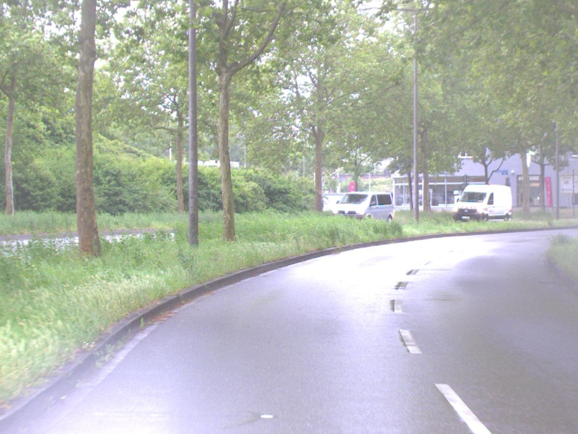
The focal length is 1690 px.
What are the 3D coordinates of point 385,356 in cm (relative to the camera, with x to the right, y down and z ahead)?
(95, 136, 1665)

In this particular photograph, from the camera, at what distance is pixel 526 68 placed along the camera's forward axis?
52.7 meters

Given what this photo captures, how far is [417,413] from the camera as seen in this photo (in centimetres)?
1222

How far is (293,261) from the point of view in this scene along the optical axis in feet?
123

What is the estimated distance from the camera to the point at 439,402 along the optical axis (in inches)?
511

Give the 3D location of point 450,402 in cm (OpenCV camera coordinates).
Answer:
(125, 142, 1305)

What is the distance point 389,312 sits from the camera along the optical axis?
73.2 ft

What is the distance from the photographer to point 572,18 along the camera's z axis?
46.8 metres

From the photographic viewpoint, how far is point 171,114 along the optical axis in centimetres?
7920

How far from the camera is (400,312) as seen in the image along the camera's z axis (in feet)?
73.1

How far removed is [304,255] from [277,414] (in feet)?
90.2

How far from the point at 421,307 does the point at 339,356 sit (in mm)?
7222

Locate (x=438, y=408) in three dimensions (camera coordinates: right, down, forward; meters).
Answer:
(1.14, 1.44, 12.87)

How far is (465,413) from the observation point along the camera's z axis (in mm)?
12168
